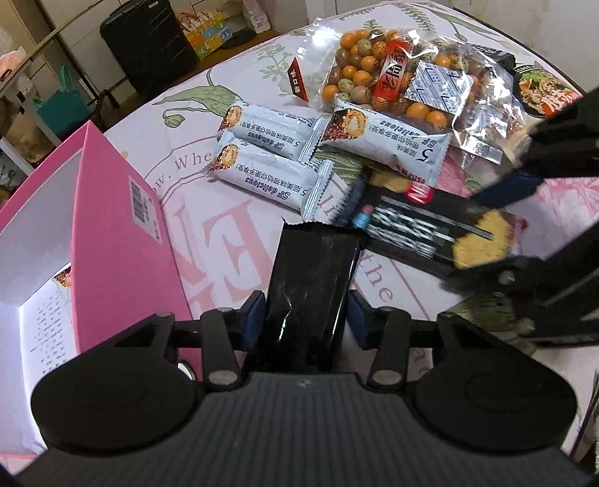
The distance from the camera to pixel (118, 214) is 14.5 cm.
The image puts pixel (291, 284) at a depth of 15.4 cm.
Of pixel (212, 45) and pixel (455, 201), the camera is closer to pixel (455, 201).
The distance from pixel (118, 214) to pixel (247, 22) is 172.4 cm.
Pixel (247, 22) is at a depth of 130.6 cm.
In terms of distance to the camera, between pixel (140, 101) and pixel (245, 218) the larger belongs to pixel (140, 101).
